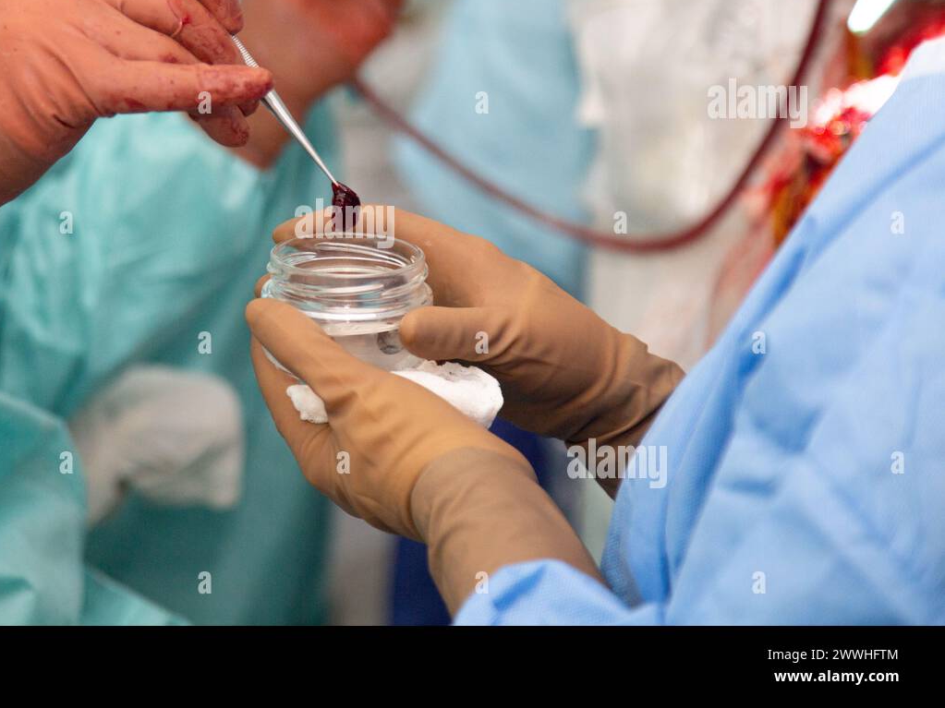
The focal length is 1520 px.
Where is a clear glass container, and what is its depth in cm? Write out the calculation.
Pixel: (355, 291)
Edge pixels: (271, 252), (423, 360)
Size in pixels = sqrt((423 - 271)**2 + (360 - 252)**2) = 186 px
True size ~ 8.0 cm
Distance = focal length * true size / size in pixels = 1520 * 8.0 / 186 = 65.4 cm
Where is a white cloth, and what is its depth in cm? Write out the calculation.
Pixel: (432, 379)
Edge pixels: (291, 399), (500, 389)
Size in pixels = sqrt((500 - 291)**2 + (399 - 389)**2) = 209 px
True size ~ 8.7 cm
Distance = focal length * true size / size in pixels = 1520 * 8.7 / 209 = 63.3 cm
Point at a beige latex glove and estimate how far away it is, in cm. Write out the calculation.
Pixel: (526, 336)
Edge pixels: (292, 221), (648, 423)
Size in pixels = sqrt((648 - 292)**2 + (423 - 221)**2) = 409 px
True size ~ 18.3 cm
Distance = focal length * true size / size in pixels = 1520 * 18.3 / 409 = 68.0 cm
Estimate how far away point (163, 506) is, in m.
0.957
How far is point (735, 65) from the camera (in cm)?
92.9
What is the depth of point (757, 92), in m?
0.911
